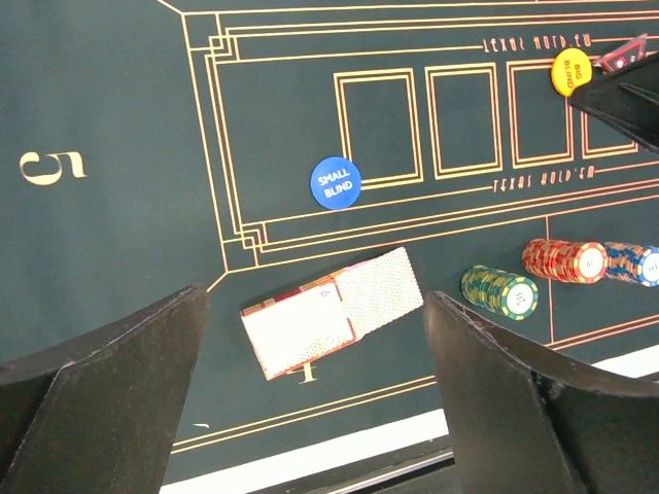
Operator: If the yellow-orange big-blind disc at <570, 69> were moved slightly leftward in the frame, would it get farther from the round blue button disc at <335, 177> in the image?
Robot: No.
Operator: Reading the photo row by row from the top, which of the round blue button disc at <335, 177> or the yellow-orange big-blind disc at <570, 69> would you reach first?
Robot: The yellow-orange big-blind disc.
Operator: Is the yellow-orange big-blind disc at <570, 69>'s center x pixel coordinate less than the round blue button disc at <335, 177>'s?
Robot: No.
